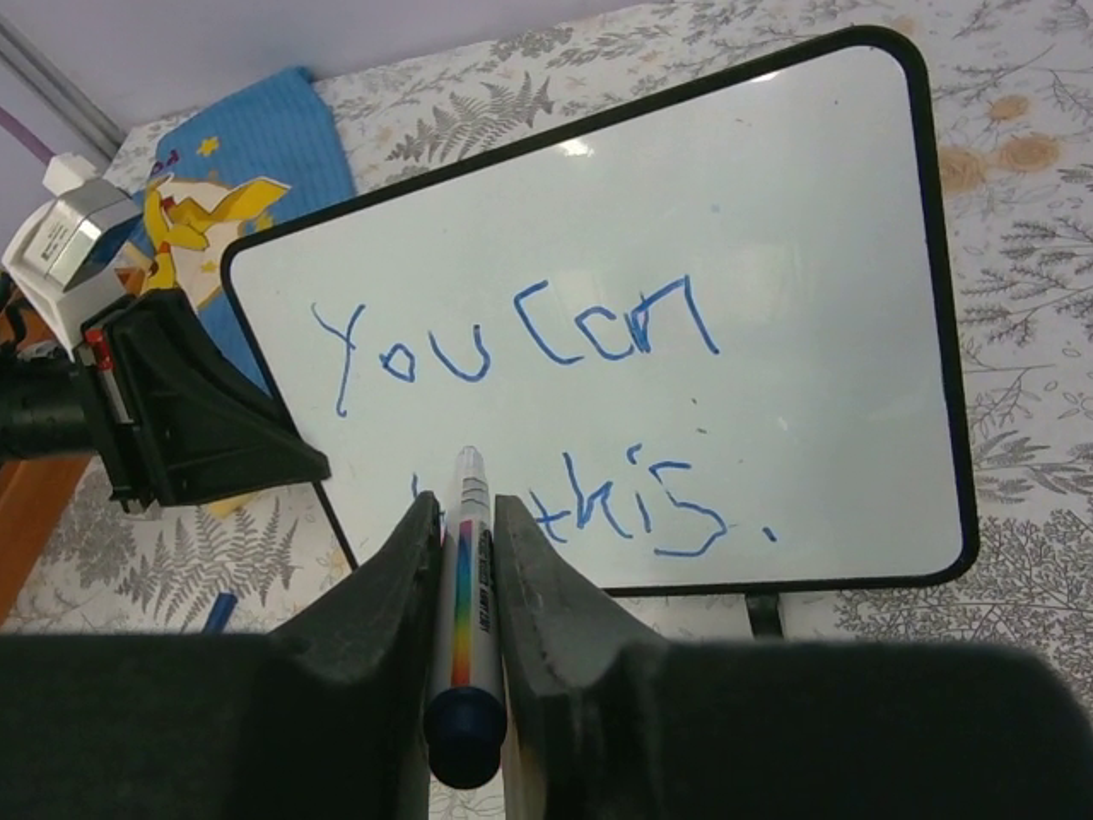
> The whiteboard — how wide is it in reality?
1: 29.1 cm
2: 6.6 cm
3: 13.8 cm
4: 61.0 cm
1: 29.1 cm
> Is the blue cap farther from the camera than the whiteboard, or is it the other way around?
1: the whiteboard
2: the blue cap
1: the whiteboard
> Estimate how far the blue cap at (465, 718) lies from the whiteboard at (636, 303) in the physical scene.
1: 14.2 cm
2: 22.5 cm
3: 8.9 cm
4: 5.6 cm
2: 22.5 cm
